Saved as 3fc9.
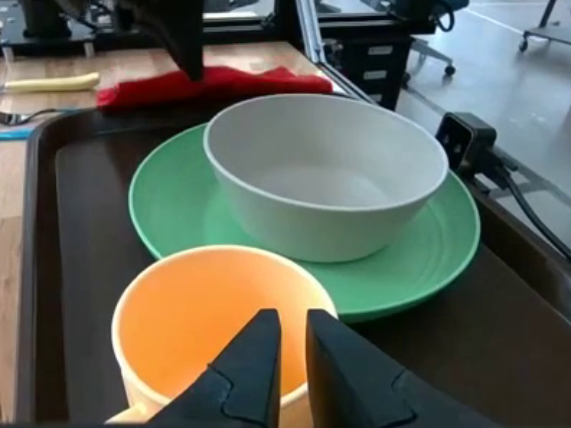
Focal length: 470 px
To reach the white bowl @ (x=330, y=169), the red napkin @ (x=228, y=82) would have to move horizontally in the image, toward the right.
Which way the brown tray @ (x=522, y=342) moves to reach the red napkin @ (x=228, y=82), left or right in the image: left.
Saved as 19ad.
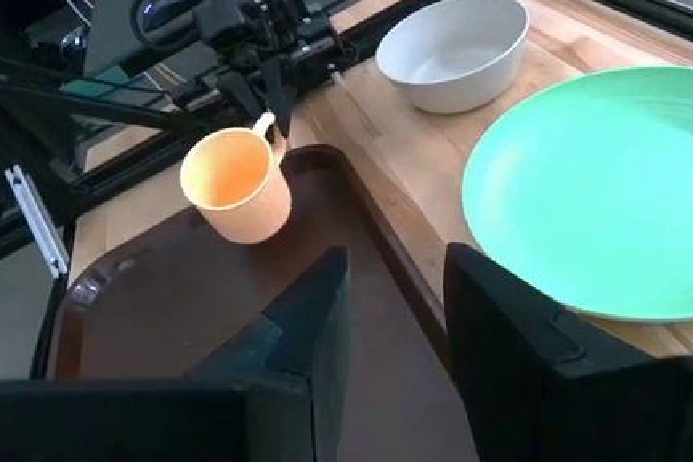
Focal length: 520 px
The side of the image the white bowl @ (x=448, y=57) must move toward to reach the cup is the left.
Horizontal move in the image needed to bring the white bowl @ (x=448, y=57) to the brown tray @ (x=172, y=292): left.
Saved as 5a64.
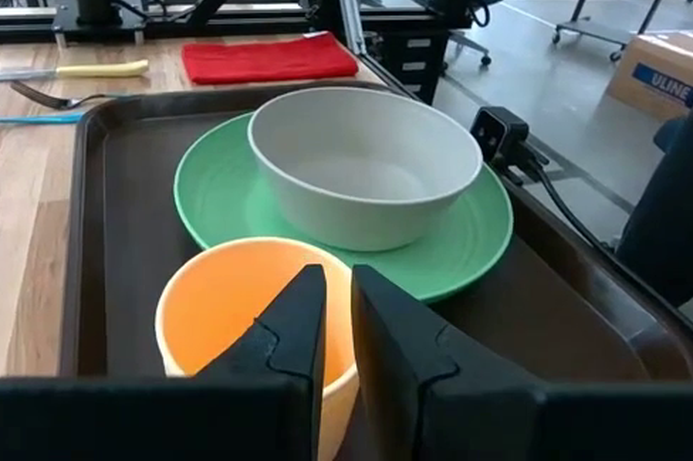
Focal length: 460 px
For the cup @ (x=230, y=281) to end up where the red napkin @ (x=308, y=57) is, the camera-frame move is 4.4 cm to the right, 25.7 cm up and 45.5 cm forward.
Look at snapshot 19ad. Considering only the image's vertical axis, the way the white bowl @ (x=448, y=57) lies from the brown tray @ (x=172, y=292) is up.
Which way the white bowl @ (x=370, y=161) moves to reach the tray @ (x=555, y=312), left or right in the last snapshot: right.
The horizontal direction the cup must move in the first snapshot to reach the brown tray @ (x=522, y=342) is right.
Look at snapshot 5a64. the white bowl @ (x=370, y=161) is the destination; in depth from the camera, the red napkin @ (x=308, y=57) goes closer
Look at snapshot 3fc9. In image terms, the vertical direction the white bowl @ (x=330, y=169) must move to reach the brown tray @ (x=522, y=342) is down.
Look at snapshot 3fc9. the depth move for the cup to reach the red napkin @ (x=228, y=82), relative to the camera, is farther
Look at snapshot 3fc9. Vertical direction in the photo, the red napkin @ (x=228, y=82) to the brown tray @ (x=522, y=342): down.
